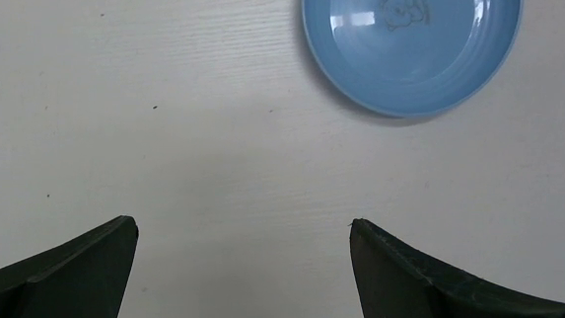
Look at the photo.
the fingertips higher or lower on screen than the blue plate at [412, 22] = lower
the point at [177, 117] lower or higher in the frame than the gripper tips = higher
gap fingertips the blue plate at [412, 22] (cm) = 30.9
